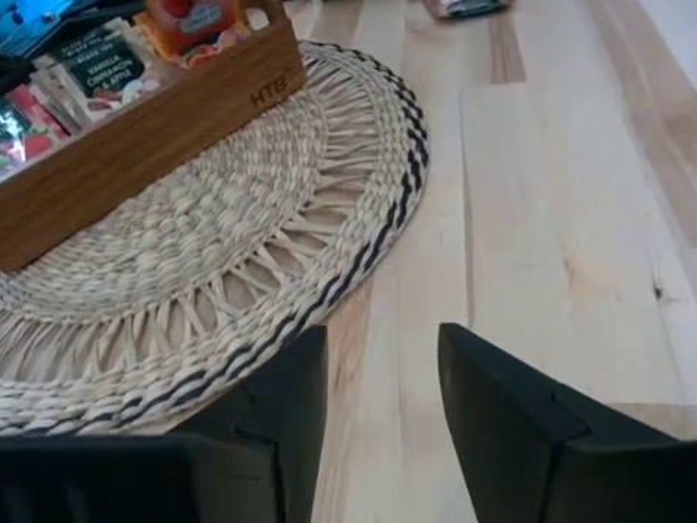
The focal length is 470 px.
The distance of the surface at (90, 134) from the surface at (684, 244) is about 0.313 m.
Straight-line distance, the surface at (266, 166) to the surface at (209, 346): 0.132 m.
Seen from the camera, the surface at (411, 186) lies at a depth of 0.262 m.
From where the picture was taken, the surface at (90, 134) is about 0.272 m away.
As for the surface at (148, 183) and the surface at (209, 346), the farther away is the surface at (148, 183).
